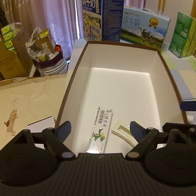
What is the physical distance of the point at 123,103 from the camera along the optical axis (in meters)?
0.323

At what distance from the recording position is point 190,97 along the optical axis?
332 millimetres

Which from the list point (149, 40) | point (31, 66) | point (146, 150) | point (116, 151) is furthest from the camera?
point (31, 66)

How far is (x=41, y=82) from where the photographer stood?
0.757 m

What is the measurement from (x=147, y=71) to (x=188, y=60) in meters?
0.375

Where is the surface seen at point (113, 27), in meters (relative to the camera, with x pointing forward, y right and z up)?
(0.367, 0.059, 0.270)

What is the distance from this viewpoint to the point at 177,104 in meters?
0.198

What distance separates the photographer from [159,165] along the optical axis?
0.046 m

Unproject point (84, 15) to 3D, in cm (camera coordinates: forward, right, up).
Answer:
(43.2, -6.8, 39.8)

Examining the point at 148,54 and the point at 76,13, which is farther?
the point at 76,13

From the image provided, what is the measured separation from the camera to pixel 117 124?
25.7 cm

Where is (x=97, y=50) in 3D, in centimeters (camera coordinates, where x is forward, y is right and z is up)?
(35.1, -0.3, 15.9)

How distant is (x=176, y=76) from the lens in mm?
399

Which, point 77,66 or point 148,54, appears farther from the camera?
point 148,54

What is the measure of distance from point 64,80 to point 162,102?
25.24 inches

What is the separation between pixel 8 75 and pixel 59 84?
58.2cm

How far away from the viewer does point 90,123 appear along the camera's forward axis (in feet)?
0.946

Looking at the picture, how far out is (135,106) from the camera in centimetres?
31.5

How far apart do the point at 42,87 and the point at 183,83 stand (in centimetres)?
83.5

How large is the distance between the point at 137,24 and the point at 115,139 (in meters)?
0.518

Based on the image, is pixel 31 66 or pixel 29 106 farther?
pixel 31 66

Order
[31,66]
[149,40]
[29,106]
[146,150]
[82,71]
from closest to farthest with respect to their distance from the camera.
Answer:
[146,150], [82,71], [149,40], [29,106], [31,66]

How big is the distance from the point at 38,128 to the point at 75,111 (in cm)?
20.1
